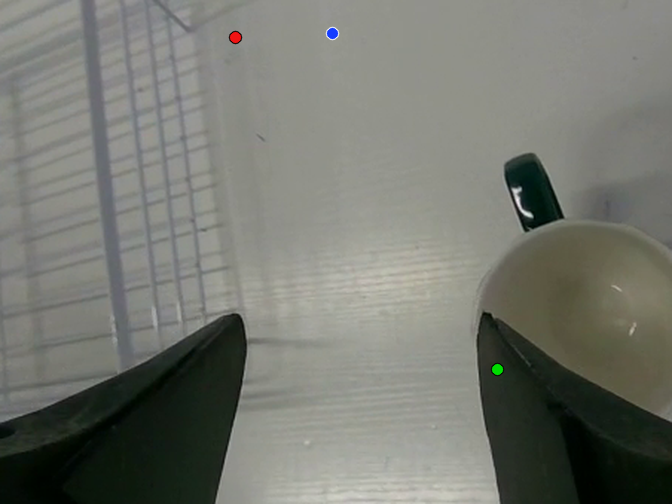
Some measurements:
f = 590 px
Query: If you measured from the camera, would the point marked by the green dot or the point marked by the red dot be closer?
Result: point marked by the green dot
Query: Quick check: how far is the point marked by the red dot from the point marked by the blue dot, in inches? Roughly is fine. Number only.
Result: 3
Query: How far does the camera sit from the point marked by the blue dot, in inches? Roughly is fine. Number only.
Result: 16
